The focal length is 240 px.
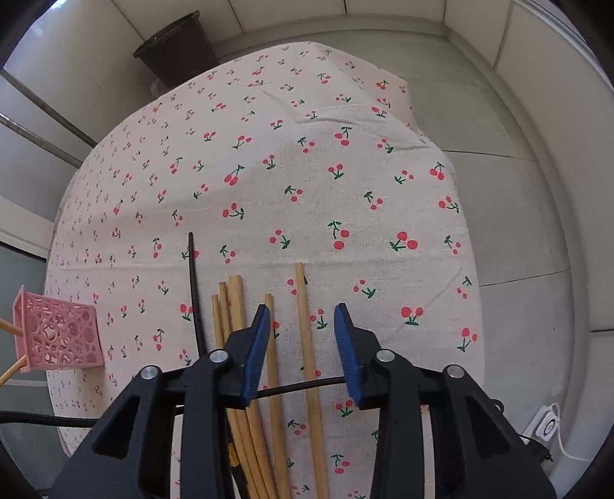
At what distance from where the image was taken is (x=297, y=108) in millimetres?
175

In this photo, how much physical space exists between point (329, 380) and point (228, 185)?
0.151m

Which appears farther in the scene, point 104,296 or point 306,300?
point 104,296

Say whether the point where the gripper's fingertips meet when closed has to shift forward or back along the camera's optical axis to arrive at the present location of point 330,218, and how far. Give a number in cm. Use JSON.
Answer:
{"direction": "forward", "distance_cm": 2.1}

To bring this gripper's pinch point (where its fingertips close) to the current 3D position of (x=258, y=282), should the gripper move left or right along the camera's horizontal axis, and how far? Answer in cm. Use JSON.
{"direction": "left", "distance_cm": 2.9}

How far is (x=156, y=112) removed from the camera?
0.763 ft

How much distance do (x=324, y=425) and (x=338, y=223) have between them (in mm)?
130

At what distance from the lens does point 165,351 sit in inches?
6.01

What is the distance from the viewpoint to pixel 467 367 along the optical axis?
10.9 cm

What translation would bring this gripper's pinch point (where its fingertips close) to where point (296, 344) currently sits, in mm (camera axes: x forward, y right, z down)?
(7, -5, 18)

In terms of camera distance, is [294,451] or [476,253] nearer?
[294,451]

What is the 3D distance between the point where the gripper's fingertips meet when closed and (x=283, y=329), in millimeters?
19

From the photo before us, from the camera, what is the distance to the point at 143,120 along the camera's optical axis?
238 mm

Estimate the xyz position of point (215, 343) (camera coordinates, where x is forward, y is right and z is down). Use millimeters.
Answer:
(146, -60, 61)

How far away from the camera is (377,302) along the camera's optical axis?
5.22 inches

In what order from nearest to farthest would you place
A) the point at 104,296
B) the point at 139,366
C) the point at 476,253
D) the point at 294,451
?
the point at 294,451
the point at 139,366
the point at 104,296
the point at 476,253

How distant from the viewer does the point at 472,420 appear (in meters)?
0.042

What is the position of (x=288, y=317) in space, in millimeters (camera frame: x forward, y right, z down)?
(141, -9, 38)

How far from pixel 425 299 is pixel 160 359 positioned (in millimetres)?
199

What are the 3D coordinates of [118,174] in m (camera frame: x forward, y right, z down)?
(0.216, -0.230, -0.099)

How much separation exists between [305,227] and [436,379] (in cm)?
11.6

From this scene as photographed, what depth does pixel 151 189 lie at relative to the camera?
18.9 cm

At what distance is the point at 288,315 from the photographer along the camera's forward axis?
0.463ft

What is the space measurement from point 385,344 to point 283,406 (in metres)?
0.075

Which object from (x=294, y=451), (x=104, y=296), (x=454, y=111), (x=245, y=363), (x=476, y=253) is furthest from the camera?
(x=454, y=111)

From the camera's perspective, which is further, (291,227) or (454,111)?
(454,111)

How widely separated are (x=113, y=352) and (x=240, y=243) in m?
0.181
